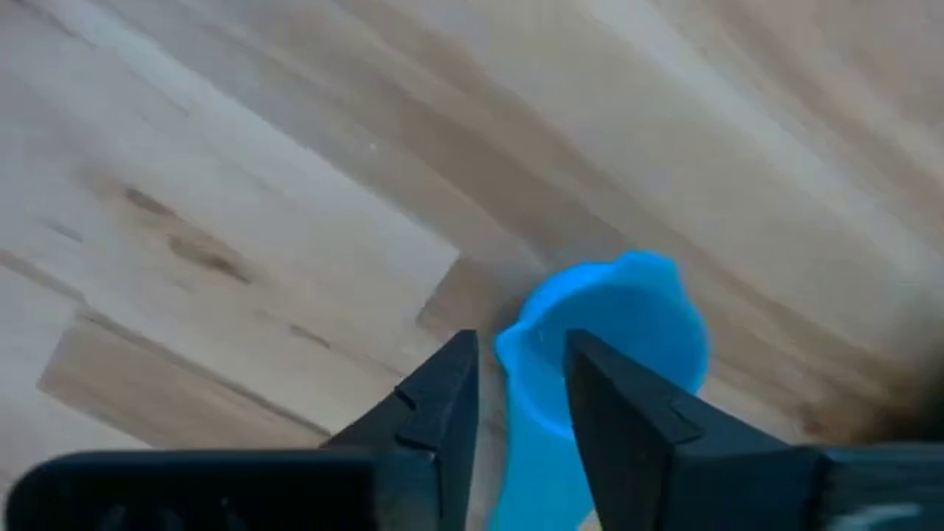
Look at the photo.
Question: The light-blue cup: nearer than 3.5cm to the end effector's fingertips?
Answer: No.

